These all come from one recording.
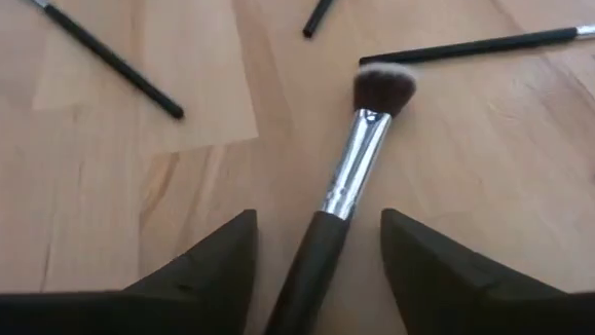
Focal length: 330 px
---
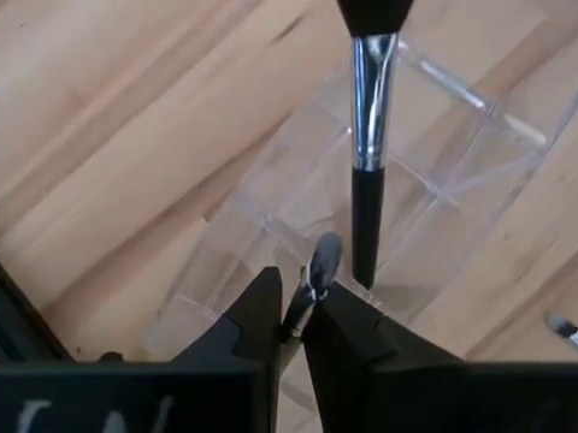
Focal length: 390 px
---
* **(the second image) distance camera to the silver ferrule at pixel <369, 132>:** 10.6 cm
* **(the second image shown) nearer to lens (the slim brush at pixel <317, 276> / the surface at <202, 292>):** The slim brush at pixel <317, 276>
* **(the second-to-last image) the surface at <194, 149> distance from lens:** 11.8 cm
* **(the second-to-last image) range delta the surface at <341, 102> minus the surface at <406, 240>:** 3.9 cm
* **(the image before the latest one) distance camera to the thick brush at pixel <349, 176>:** 10.4 cm
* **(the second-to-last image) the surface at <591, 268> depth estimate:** 10.1 cm
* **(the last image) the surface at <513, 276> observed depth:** 20.1 cm
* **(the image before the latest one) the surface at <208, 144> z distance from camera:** 11.9 cm
